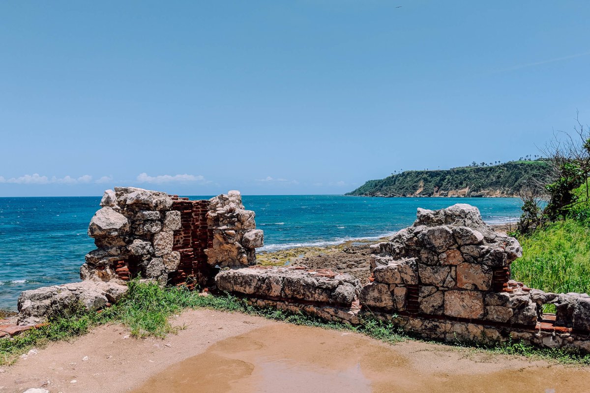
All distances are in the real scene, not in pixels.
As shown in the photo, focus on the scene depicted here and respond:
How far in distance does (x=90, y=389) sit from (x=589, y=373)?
22.3 ft

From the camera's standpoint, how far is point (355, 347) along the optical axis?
6465mm

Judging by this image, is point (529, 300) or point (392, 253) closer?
point (529, 300)

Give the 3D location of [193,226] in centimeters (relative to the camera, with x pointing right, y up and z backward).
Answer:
(-271, -79, -1016)

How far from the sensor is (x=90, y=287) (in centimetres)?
761

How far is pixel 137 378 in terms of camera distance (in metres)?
5.38

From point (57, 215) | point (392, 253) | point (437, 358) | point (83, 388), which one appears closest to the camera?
point (83, 388)

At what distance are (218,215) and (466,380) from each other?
6796 mm

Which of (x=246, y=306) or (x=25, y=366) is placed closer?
(x=25, y=366)

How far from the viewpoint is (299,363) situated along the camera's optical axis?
19.3 feet

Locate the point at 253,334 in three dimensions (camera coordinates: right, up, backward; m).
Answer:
(-0.77, -2.59, -7.15)

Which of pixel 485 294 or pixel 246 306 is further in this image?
pixel 246 306

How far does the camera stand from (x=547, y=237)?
38.6 ft

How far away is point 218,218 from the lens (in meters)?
10.1

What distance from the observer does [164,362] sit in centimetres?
588

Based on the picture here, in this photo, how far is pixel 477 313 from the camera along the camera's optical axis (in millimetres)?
6395

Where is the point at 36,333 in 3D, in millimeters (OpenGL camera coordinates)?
(-4253, -2262, -6273)

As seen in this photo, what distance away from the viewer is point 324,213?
252 ft

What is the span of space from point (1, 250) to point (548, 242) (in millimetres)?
35714

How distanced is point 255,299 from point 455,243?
439 centimetres

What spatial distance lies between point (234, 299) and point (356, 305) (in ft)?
9.35

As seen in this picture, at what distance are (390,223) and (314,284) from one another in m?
44.9

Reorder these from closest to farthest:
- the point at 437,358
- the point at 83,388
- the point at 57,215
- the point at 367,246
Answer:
the point at 83,388 < the point at 437,358 < the point at 367,246 < the point at 57,215
